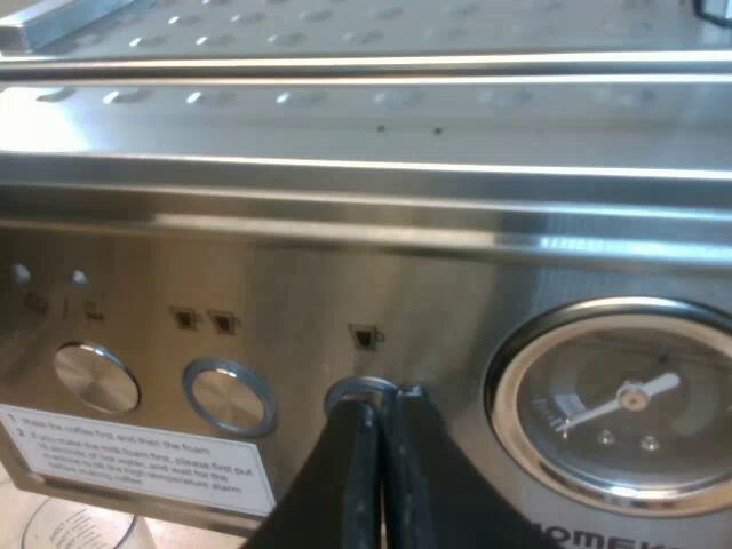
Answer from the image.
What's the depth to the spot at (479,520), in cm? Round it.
7 cm
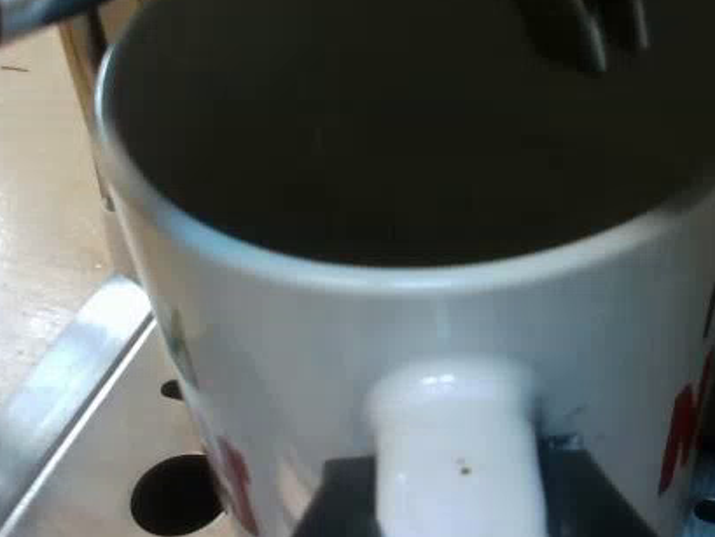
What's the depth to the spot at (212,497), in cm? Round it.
21 cm
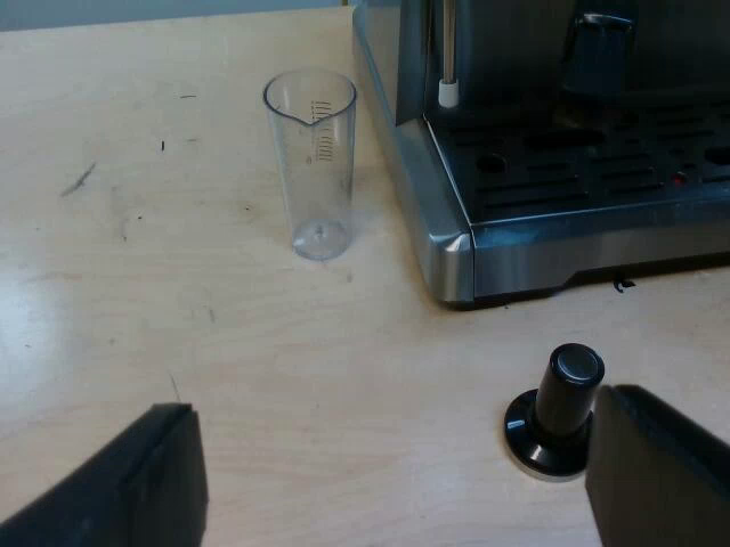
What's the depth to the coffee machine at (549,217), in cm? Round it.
40 cm
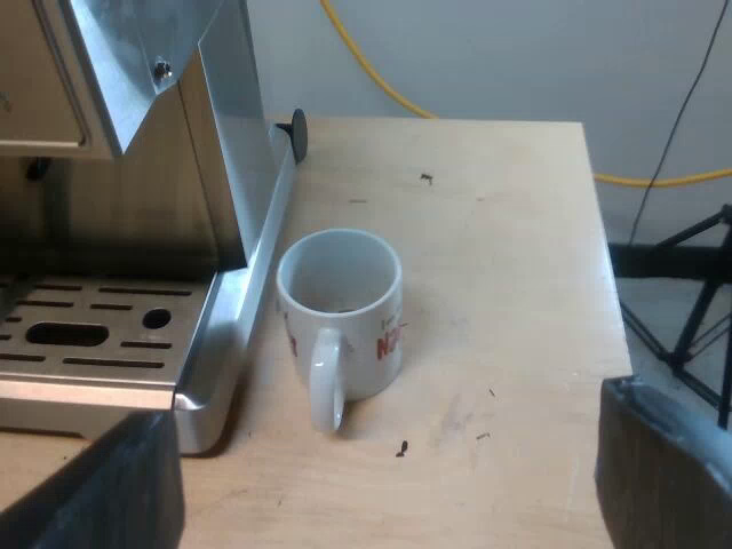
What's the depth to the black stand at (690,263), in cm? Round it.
156 cm
